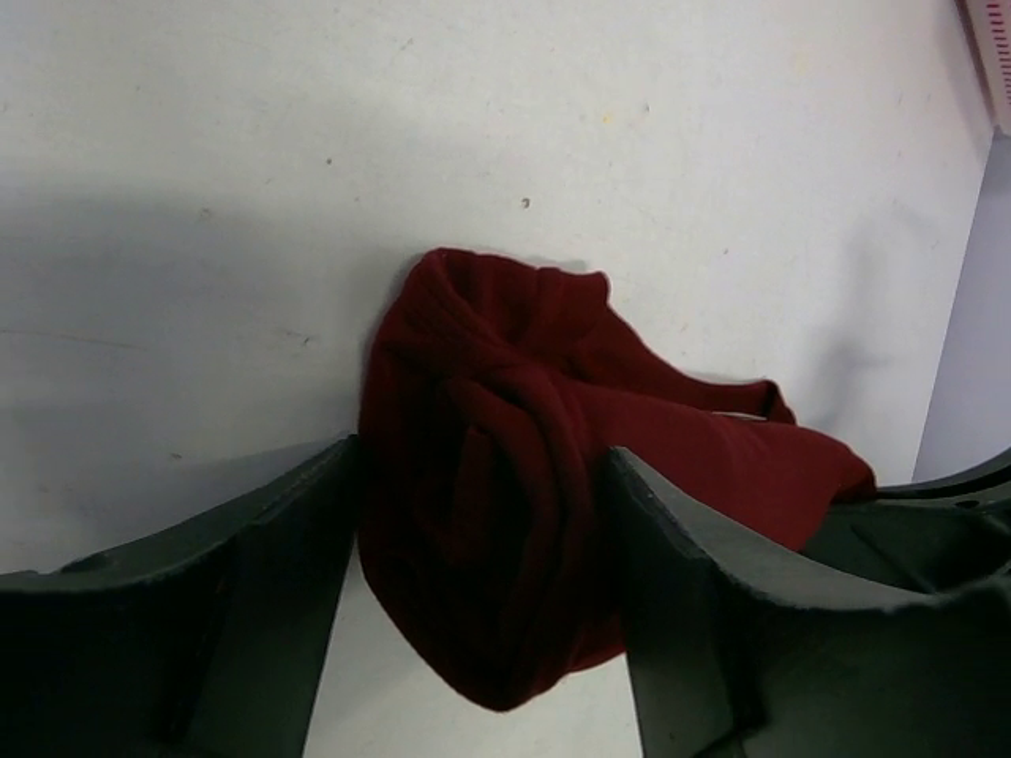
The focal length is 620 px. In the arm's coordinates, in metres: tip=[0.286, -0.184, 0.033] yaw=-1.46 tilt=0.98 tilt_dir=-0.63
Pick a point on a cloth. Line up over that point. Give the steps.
Cloth: pixel (490, 507)
Going straight down, the gripper lands at: (478, 456)
Offset right in the image ~ -0.010 m
Offset up in the image ~ -0.006 m
Image right, in the arm's axes = (cos(yaw), sin(yaw)) = (cos(-1.46), sin(-1.46)) = (0.111, -0.994)
Image up, in the arm's axes = (-sin(yaw), cos(yaw)) = (0.994, 0.111)
Move = offset right * image right + offset up * image up = -0.010 * (0.111, -0.994) + (-0.006) * (0.994, 0.111) = (-0.007, 0.009) m
New position = tip + move = (0.286, -0.184) + (-0.007, 0.009) = (0.279, -0.175) m
Distance to move = sqrt((-0.007)**2 + 0.009**2) = 0.011 m
Already lined up (within 0.02 m)? 0.011 < 0.02, so yes
